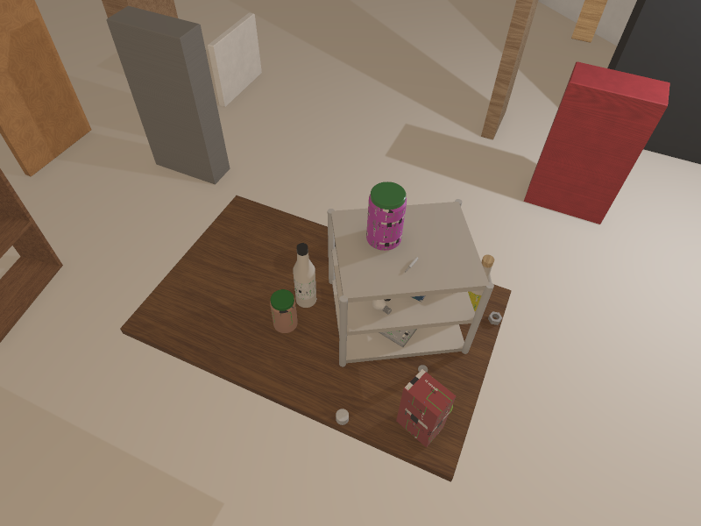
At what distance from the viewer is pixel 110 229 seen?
255.5 centimetres

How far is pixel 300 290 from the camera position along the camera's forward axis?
56.25 inches

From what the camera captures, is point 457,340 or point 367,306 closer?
point 367,306

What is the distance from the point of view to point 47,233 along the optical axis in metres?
2.528

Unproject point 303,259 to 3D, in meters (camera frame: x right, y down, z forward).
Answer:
(-0.122, -0.010, 1.344)

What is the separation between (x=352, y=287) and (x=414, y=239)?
21.2 cm

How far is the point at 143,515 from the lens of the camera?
173.0cm

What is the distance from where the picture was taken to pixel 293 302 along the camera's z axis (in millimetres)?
1362

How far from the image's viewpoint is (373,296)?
45.50 inches

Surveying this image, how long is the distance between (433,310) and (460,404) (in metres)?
0.249

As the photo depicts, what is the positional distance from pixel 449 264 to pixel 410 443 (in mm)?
442

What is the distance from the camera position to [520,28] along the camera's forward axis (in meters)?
2.561

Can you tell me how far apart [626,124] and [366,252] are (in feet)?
5.320

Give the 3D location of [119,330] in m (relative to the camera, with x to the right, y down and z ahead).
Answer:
(-0.979, 0.288, 2.185)

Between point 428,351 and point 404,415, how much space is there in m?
0.224

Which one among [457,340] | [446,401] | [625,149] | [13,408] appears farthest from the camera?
[625,149]

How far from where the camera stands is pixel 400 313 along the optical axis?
129.4cm

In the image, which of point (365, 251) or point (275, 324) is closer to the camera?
point (365, 251)

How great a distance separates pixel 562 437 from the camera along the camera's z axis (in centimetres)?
192.9

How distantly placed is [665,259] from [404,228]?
1850 millimetres

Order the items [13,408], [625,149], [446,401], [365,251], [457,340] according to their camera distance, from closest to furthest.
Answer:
1. [446,401]
2. [365,251]
3. [457,340]
4. [13,408]
5. [625,149]

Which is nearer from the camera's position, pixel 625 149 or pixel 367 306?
pixel 367 306

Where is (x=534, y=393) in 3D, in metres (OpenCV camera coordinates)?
(0.731, 0.516, 2.042)
